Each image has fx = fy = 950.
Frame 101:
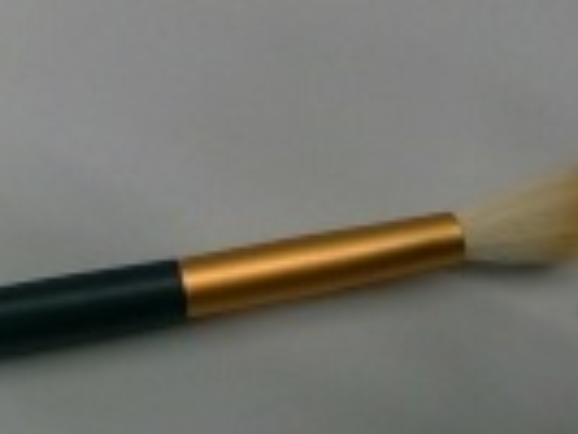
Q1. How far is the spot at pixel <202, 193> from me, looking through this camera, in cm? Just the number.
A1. 12.6

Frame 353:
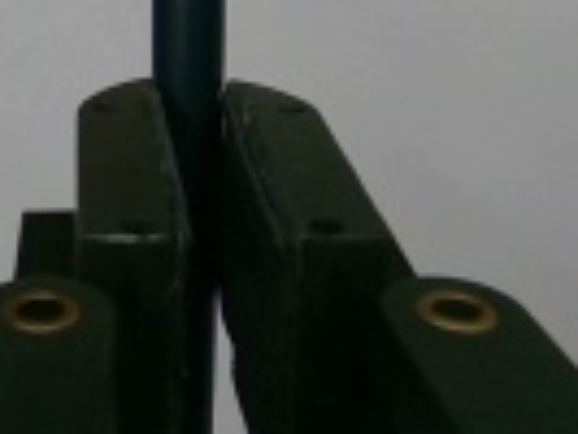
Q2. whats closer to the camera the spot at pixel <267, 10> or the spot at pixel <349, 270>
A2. spot at pixel <349, 270>

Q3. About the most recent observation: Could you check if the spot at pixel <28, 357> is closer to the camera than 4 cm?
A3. no

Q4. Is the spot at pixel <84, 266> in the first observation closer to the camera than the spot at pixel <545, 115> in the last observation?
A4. yes

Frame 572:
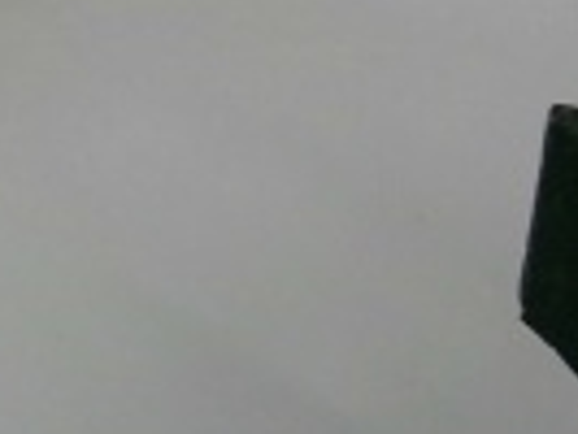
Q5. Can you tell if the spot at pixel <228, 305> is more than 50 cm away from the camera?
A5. no

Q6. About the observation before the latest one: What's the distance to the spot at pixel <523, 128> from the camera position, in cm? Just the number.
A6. 24.0

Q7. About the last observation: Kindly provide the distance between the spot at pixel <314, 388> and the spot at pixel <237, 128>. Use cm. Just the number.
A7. 7.8

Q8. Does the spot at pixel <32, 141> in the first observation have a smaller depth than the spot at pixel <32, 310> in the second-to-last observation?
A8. no

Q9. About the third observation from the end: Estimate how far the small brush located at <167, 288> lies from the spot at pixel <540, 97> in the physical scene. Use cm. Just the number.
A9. 5.9

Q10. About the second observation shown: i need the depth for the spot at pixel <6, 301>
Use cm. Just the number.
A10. 6.5

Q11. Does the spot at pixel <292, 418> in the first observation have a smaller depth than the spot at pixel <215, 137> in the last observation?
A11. yes

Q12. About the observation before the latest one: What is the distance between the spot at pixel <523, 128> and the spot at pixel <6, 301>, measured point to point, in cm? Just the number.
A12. 19.2

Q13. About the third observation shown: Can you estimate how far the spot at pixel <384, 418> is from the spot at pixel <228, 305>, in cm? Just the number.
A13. 4.1

